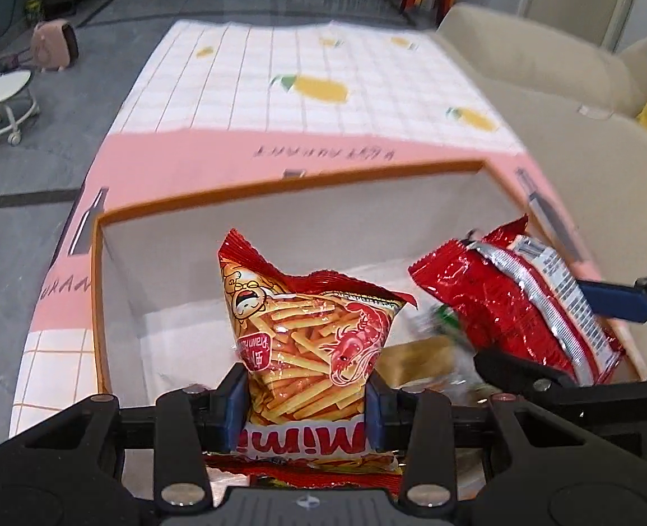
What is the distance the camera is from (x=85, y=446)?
68 millimetres

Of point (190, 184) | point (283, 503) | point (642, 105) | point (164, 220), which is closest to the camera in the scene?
point (283, 503)

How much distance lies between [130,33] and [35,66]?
52.8 cm

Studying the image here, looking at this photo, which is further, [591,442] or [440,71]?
[440,71]

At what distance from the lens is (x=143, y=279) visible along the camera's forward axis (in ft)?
0.922

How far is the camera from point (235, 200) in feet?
0.850

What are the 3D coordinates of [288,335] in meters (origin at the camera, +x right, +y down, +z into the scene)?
(-0.012, 0.024, 0.136)

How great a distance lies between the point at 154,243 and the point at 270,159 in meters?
0.234

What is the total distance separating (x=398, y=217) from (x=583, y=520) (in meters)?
0.293

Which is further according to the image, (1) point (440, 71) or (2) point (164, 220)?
(1) point (440, 71)

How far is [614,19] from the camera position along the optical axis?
6.356 ft

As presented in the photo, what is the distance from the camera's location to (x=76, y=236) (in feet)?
1.153

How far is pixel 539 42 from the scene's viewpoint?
2.712 feet

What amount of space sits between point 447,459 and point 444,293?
0.397ft

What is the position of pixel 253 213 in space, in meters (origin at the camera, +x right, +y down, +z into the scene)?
(-0.046, -0.033, 0.272)

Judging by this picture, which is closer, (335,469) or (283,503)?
(283,503)

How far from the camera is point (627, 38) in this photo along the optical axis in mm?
1927

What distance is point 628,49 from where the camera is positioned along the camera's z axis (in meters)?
0.922

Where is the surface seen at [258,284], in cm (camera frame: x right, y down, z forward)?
(-2.3, 0.7, 14.7)

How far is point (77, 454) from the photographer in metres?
0.063

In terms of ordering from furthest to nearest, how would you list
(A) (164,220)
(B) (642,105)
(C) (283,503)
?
(B) (642,105) → (A) (164,220) → (C) (283,503)

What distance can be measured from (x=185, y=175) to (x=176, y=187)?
21 mm

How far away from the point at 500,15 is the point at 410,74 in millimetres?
458
